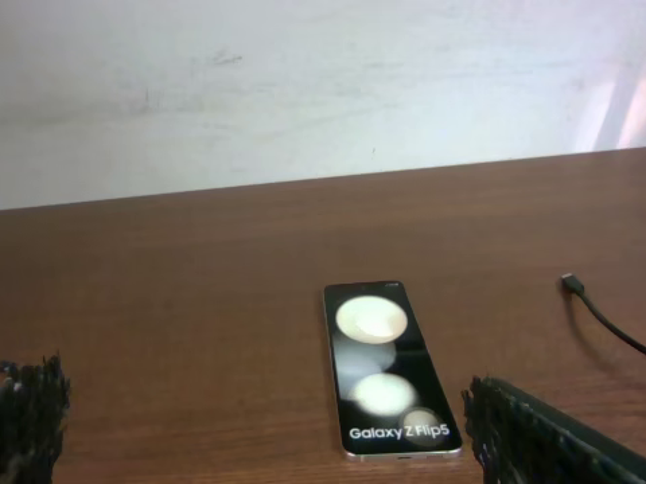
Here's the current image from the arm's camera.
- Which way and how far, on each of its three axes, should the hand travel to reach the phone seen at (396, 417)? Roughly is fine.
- right: 0.08 m, down: 0.15 m and forward: 0.13 m
